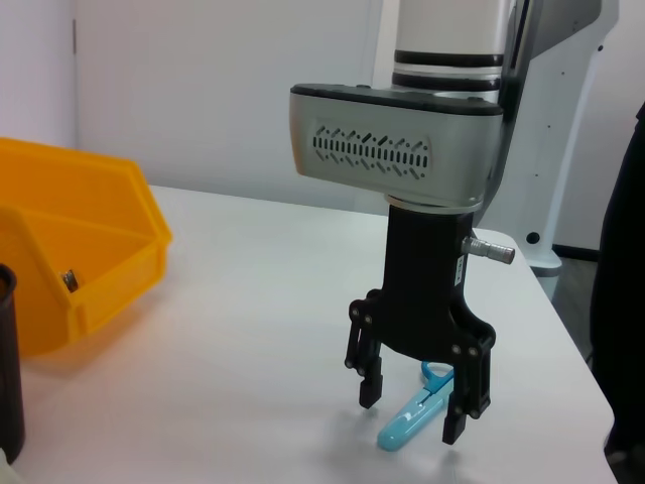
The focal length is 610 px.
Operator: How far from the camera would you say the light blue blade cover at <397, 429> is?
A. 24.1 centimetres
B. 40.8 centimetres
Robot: B.
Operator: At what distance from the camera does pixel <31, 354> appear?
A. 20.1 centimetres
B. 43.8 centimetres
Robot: B.
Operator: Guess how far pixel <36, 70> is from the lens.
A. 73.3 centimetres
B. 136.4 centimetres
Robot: A.
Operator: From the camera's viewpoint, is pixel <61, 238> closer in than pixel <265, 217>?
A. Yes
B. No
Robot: A.
